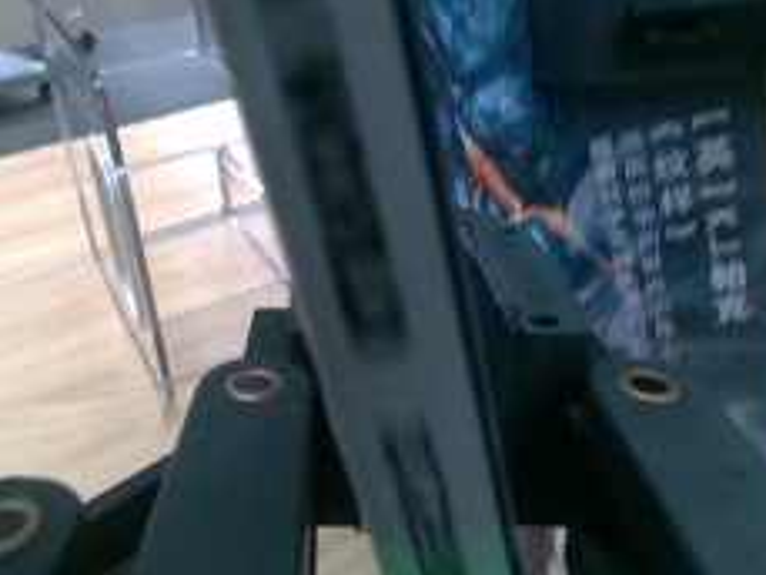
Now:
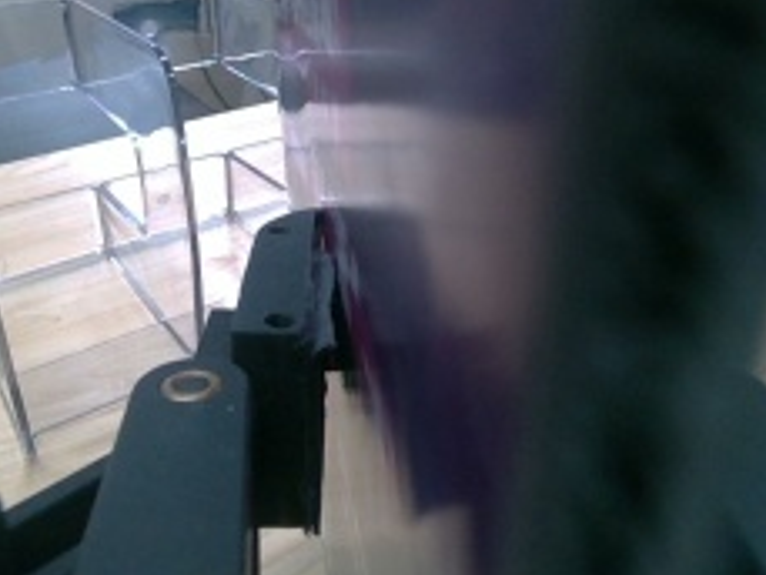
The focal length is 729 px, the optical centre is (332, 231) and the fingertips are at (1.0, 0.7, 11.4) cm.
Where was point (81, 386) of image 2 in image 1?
[210, 339]
